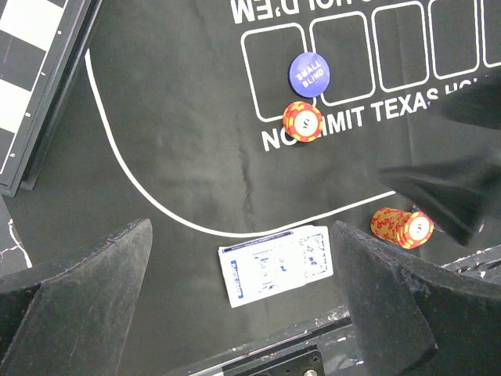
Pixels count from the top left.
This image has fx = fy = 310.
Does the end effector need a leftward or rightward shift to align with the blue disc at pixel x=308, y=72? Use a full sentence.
The blue disc at pixel x=308, y=72 lies to the gripper's right.
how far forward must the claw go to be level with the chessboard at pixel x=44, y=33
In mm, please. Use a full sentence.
Moving straight along its axis, the tool tip reaches the level of the chessboard at pixel x=44, y=33 after 168 mm.
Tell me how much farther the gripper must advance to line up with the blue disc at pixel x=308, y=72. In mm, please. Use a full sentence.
Ignoring sideways offset, the blue disc at pixel x=308, y=72 is ahead of the fingertips along the gripper's pointing direction by 233 mm.
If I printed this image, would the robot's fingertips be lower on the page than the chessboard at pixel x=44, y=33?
Yes.
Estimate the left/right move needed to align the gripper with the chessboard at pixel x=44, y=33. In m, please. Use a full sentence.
To be in line with the chessboard at pixel x=44, y=33, the fingertips should slide 0.158 m to the left.
